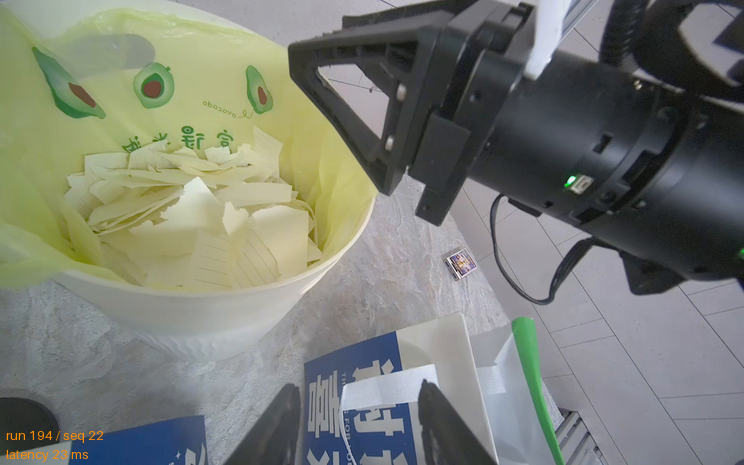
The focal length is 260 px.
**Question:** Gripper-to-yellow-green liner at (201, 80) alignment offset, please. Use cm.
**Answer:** Left by 16.5cm, then up by 10.8cm.

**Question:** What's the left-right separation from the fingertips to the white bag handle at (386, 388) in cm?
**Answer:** Right by 2.7cm.

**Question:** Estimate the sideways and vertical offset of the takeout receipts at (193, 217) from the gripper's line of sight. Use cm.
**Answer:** Left by 14.5cm, then up by 0.6cm.

